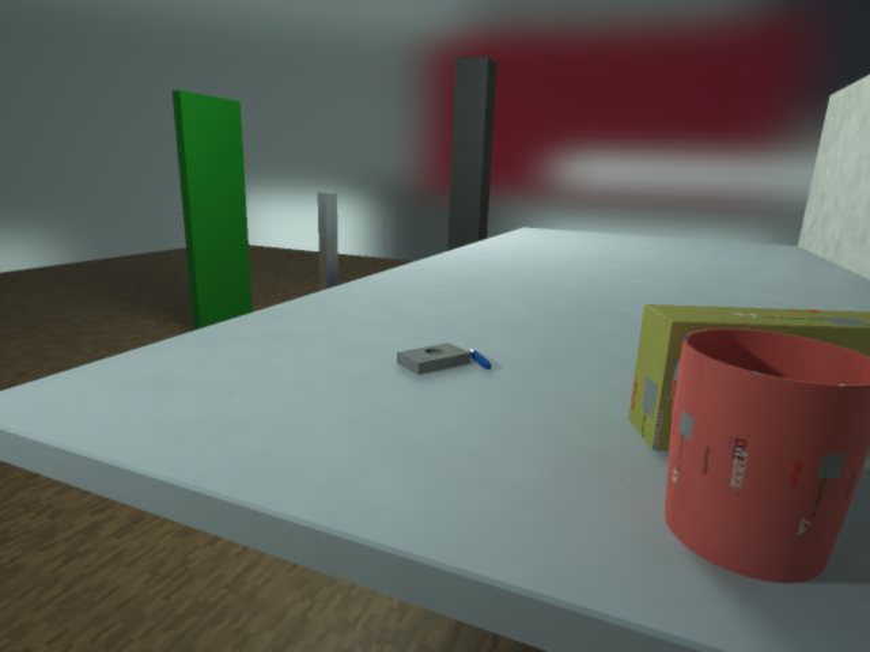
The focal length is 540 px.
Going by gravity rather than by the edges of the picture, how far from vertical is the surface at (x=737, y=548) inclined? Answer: about 5 degrees
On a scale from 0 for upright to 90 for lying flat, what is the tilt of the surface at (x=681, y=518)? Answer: about 5 degrees
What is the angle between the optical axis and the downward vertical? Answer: about 74 degrees
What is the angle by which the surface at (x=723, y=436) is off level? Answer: about 88 degrees
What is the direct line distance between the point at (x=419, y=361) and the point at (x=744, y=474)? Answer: about 0.301 metres
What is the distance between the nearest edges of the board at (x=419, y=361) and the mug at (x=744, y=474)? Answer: about 0.217 metres
